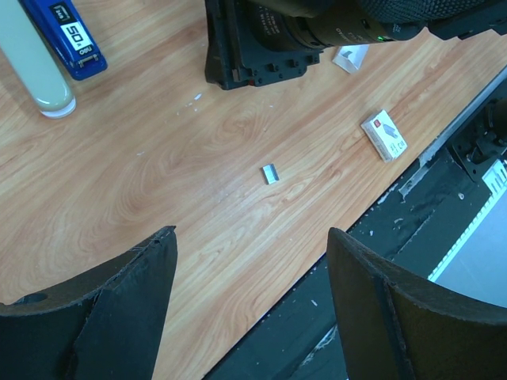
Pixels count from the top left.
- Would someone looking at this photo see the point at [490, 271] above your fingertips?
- No.
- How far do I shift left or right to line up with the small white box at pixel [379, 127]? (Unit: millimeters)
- Maybe 145 millimeters right.
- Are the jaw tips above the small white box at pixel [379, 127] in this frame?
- No.
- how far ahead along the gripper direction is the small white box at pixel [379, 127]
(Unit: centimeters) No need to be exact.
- 23 centimeters ahead.
